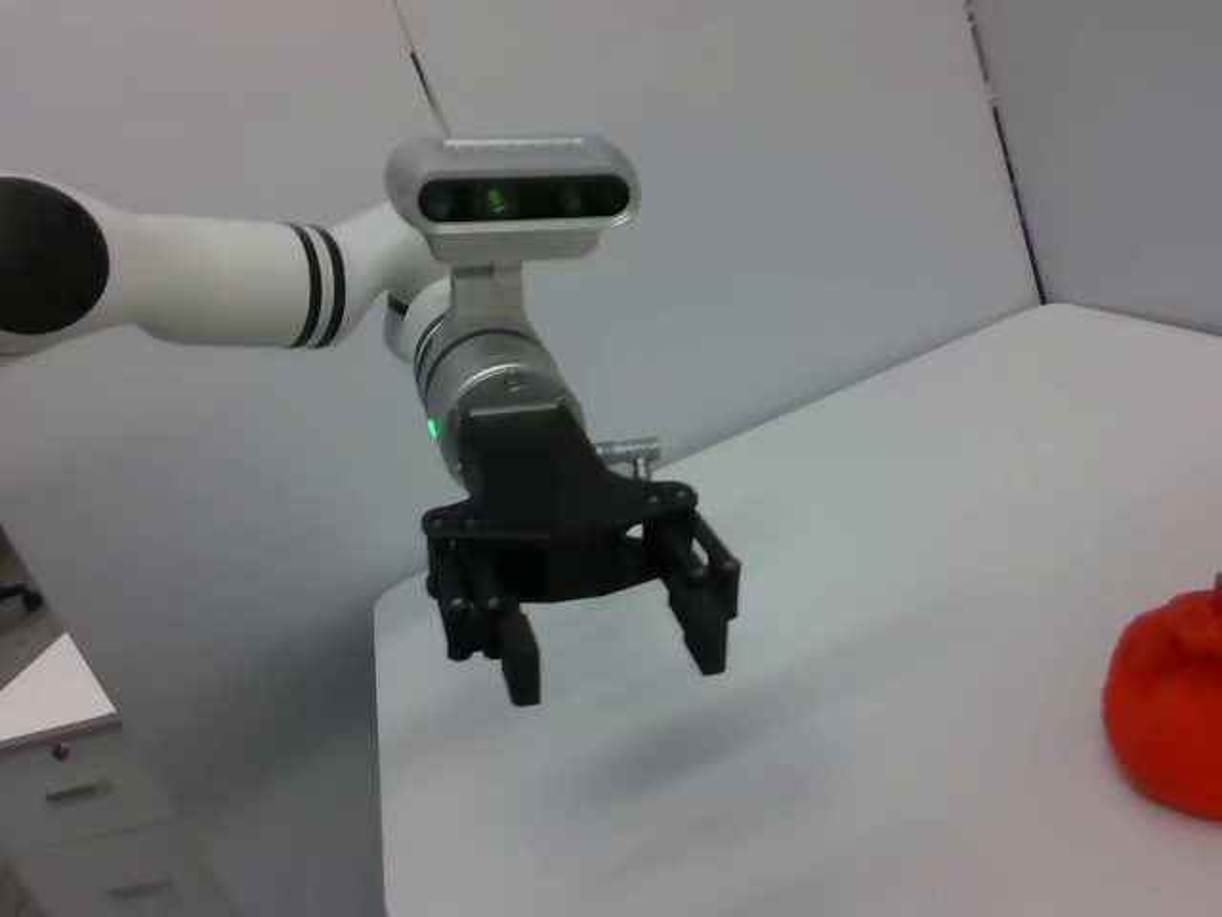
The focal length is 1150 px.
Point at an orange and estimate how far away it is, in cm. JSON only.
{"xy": [1169, 709], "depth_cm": 40.7}
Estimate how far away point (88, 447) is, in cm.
81.9
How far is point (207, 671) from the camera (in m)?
0.884
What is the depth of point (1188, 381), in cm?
72.3
